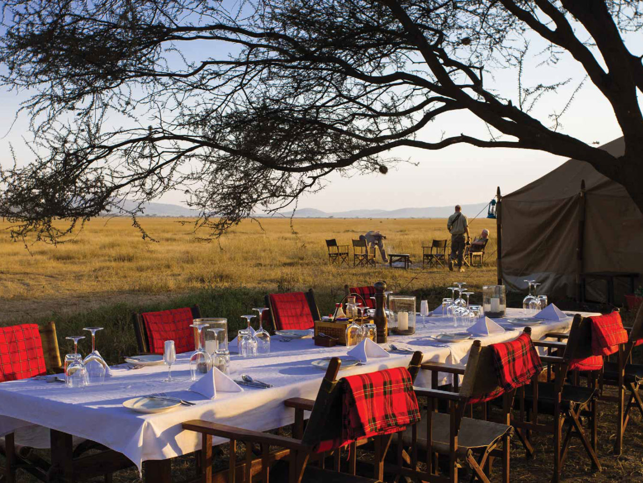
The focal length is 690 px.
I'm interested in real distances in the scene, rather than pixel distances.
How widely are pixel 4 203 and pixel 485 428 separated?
4.56 m

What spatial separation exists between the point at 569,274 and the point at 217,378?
1095cm

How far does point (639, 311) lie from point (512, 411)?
1.20m

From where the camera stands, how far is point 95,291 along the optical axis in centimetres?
1604

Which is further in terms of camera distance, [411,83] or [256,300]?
[411,83]

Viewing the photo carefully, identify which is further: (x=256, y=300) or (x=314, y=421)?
(x=256, y=300)

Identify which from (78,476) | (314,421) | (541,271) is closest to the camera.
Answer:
(314,421)

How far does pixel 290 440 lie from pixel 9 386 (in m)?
1.58

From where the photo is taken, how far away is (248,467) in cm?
296

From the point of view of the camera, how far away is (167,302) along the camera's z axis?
41.5ft

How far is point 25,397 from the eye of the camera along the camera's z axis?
10.6 feet

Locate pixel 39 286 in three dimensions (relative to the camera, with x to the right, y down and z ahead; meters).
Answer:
(-7.01, 1.12, 17.29)

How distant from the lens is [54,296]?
15220 millimetres

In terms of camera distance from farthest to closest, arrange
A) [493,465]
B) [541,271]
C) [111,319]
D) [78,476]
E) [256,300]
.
[541,271]
[111,319]
[256,300]
[493,465]
[78,476]

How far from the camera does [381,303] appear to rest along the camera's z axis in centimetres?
469

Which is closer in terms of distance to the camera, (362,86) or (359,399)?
(359,399)

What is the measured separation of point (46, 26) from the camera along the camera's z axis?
19.5 feet

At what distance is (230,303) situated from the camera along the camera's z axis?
11.0 metres

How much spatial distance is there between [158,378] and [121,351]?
14.8 feet

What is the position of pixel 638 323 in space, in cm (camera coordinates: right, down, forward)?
(236, 61, 511)

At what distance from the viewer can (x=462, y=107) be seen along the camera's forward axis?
825cm

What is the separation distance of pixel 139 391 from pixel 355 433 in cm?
116

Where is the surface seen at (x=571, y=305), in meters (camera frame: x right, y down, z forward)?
(4.58, 1.18, 12.63)
